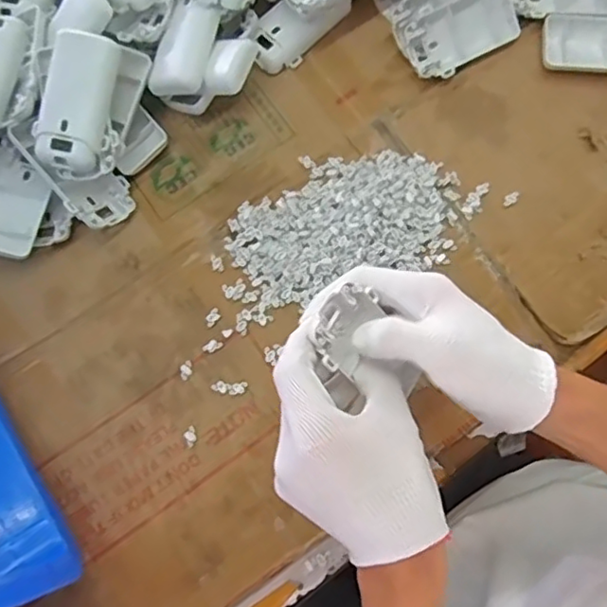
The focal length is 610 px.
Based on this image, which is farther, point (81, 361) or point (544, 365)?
point (81, 361)

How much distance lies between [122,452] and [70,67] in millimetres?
271

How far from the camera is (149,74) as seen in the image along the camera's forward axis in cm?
46.6

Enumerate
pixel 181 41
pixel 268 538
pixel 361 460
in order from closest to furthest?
pixel 361 460 < pixel 268 538 < pixel 181 41

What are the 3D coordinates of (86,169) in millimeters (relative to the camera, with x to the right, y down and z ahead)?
(-153, -94, 447)

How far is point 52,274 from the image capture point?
47.2 centimetres

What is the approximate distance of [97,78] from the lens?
1.461ft

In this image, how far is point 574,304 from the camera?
44.3 centimetres

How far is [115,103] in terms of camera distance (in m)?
0.466

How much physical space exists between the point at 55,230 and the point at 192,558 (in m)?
0.259

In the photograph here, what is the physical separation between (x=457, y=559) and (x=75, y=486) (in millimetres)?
303

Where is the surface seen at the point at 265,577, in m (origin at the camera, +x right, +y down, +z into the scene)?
(-0.026, 0.188, 0.413)

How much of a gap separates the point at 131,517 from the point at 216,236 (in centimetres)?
21.3

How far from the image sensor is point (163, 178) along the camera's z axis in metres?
0.486

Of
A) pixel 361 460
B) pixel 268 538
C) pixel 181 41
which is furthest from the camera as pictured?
pixel 181 41

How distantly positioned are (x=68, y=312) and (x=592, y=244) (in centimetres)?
39.7

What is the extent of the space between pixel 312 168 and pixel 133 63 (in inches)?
5.88

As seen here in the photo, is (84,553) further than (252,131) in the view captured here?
No

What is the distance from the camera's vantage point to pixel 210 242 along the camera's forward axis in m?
0.472

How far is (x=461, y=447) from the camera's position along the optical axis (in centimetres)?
43.3

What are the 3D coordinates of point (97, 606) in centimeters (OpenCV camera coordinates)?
(-14.0, 20.6, 41.5)

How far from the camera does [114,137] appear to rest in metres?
0.453

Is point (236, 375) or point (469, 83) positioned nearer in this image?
point (236, 375)
